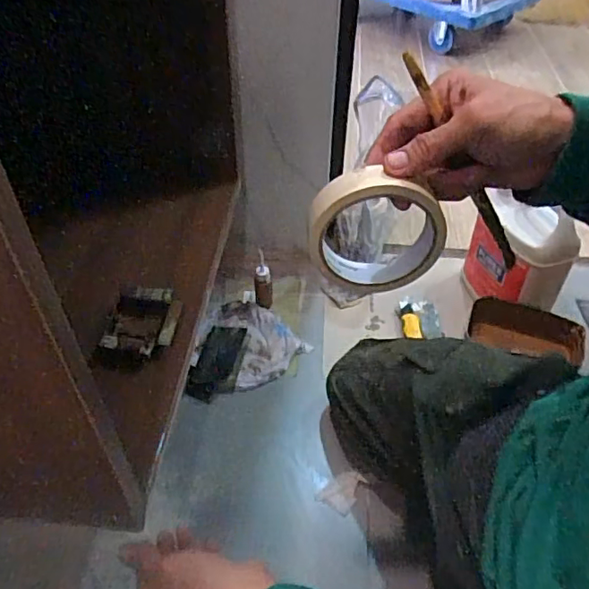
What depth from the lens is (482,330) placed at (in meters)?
0.948

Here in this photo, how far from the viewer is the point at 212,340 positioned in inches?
36.03

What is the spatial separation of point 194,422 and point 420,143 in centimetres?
60.6

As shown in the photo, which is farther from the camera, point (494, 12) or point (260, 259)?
point (494, 12)

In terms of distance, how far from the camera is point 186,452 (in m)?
0.794

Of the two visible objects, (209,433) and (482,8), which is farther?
(482,8)

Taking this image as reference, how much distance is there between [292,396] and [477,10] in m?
1.502

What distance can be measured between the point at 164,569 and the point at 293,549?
1.058 ft

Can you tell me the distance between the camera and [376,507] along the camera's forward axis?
2.407ft

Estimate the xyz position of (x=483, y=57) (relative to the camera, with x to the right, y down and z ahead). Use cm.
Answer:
(66.9, -83.7, 193.8)

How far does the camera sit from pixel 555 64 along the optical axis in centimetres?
204.6

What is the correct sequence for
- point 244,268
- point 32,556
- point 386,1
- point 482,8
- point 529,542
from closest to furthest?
1. point 529,542
2. point 32,556
3. point 244,268
4. point 482,8
5. point 386,1

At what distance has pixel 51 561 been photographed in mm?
711

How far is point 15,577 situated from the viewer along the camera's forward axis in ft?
2.266

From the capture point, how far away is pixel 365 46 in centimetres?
198.0

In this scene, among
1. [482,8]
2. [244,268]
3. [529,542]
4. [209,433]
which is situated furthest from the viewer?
[482,8]

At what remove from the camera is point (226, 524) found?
73.1 centimetres

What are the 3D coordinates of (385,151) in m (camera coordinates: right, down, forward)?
(0.062, -0.098, 0.376)

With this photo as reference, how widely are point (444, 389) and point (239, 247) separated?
0.607 metres

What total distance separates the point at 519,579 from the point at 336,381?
0.437 meters

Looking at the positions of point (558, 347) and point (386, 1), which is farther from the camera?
point (386, 1)

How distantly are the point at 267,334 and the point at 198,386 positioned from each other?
0.537 ft

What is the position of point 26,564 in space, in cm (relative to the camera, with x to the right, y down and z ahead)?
(-34.3, 34.6, 70.2)
